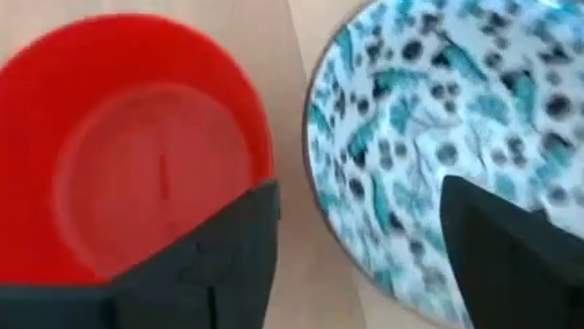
The alignment correction needed for the speckled bowl @ (482,83) in the gripper's own frame is 5.8 centimeters to the right and 0.7 centimeters up.
Depth-wise, along the approach, the speckled bowl @ (482,83) lies in front of the fingers by 7.7 centimeters.
The fingertips would come level with the red bowl @ (114,142) after a forward move of 8.8 centimeters.
To line up with the red bowl @ (114,142), the gripper must shift left.
